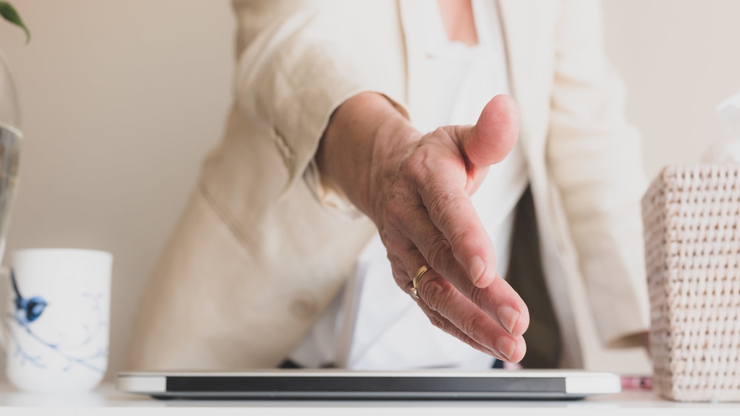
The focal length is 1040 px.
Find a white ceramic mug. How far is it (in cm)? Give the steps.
Position in the image: (56, 319)
Edge pixels: (48, 391), (63, 248)
Span in pixels = sqrt((63 - 48)^2 + (391 - 248)^2) = 144 px
Actual span ≈ 10.6 cm
Distance = focal length * actual span / span in pixels = 1040 * 10.6 / 144 = 76.6 cm
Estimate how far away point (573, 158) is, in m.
1.05
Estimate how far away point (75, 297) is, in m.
0.77
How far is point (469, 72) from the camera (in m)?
0.97
